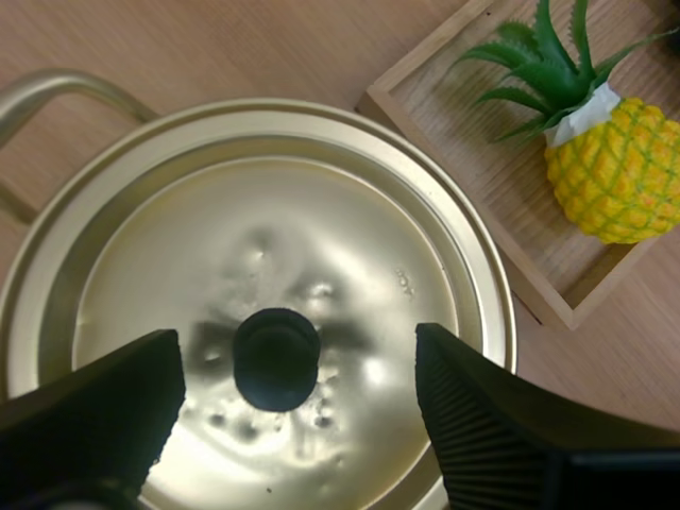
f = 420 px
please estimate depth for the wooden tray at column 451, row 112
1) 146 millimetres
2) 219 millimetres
2)
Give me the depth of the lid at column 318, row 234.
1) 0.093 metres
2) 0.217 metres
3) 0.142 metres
3)
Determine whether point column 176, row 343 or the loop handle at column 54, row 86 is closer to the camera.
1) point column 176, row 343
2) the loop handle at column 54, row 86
1)
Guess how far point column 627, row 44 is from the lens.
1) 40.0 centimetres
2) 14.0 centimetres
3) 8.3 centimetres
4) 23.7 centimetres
4)
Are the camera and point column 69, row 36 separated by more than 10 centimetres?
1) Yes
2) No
1)
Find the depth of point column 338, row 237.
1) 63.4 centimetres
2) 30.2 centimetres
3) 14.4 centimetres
3)
